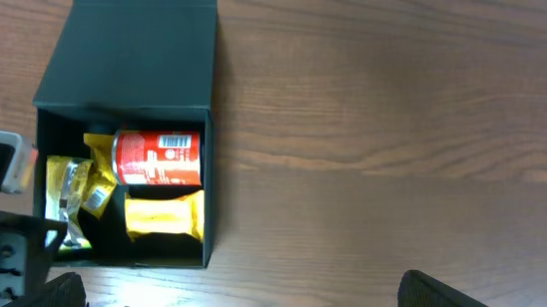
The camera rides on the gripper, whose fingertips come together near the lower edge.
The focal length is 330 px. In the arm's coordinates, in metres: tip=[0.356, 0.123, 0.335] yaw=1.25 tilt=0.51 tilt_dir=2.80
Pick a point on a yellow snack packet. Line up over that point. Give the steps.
Yellow snack packet: pixel (174, 215)
Where the gripper would land: (234, 224)
Offset right in the image ≈ -0.075 m
Offset up in the image ≈ 0.013 m
Image right, in the arm's axes = (cos(yaw), sin(yaw)) = (cos(1.25), sin(1.25)) = (0.315, 0.949)
Image up, in the arm's axes = (-sin(yaw), cos(yaw)) = (-0.949, 0.315)
Move = offset right × image right + offset up × image up = -0.075 × (0.315, 0.949) + 0.013 × (-0.949, 0.315) = (-0.036, -0.067) m
Goal = tip + move = (0.356, 0.123) + (-0.036, -0.067) = (0.320, 0.056) m
Distance to move = √((-0.036)² + (-0.067)²) = 0.076 m
Already lined up (within 0.02 m)? 0.076 ≥ 0.02, so no
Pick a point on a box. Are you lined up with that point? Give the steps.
Box: pixel (127, 78)
Where the gripper would land: (234, 224)
Offset right in the image ≈ -0.128 m
Offset up in the image ≈ 0.176 m
Image right, in the arm's axes = (cos(yaw), sin(yaw)) = (cos(1.25), sin(1.25)) = (0.315, 0.949)
Image up, in the arm's axes = (-sin(yaw), cos(yaw)) = (-0.949, 0.315)
Move = offset right × image right + offset up × image up = -0.128 × (0.315, 0.949) + 0.176 × (-0.949, 0.315) = (-0.207, -0.066) m
Goal = tip + move = (0.356, 0.123) + (-0.207, -0.066) = (0.149, 0.057) m
Distance to move = √((-0.207)² + (-0.066)²) = 0.217 m
Lined up (within 0.02 m)? 0.217 ≥ 0.02, so no
